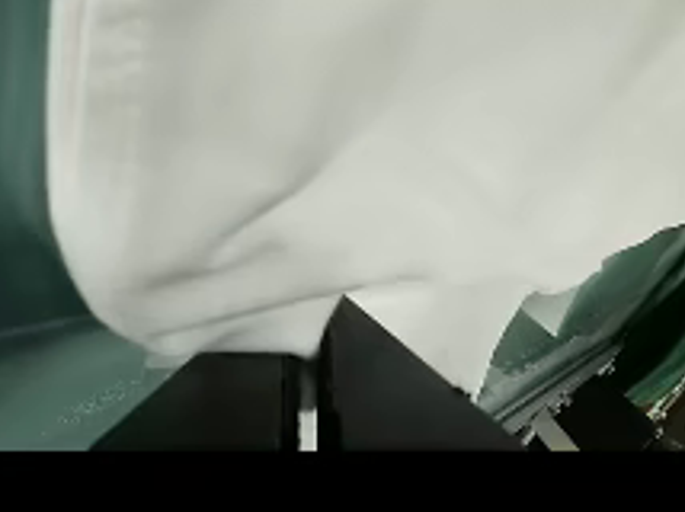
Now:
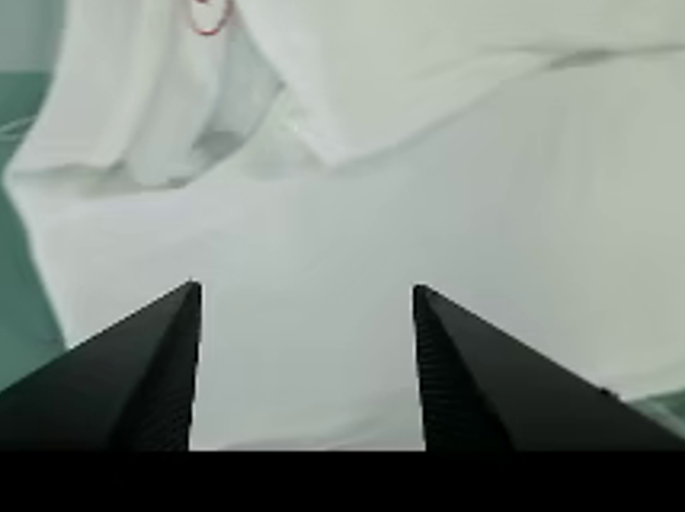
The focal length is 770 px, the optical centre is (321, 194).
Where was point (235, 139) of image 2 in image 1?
out of view
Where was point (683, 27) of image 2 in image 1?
out of view
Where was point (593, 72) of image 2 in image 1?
out of view
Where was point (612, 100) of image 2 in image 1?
out of view
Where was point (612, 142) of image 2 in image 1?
out of view
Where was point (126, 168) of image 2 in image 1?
out of view
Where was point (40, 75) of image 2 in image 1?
out of view
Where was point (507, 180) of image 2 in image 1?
[619, 15]
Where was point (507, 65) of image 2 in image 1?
out of view
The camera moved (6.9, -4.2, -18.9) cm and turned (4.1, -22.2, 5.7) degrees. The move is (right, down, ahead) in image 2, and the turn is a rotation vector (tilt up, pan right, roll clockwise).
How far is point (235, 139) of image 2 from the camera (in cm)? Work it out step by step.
Same point in image 1: out of view, so can't triangulate
Estimated depth ~ 27.8 cm
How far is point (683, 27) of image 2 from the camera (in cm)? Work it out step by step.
Same point in image 1: out of view, so can't triangulate
Estimated depth ~ 36.0 cm
